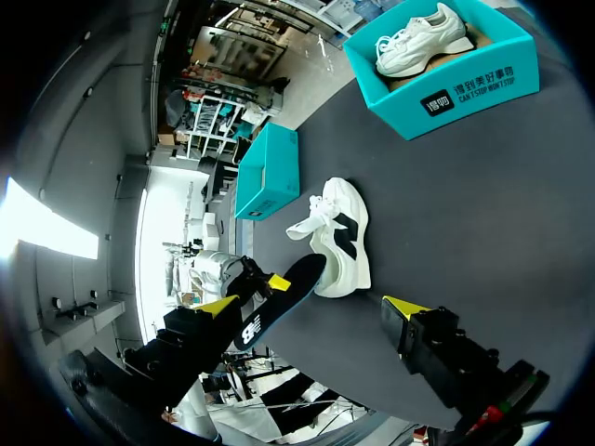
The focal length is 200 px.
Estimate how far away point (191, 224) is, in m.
3.671
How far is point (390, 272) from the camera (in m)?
0.379
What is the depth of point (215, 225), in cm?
221.5
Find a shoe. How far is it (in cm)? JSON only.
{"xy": [336, 223], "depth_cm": 41.6}
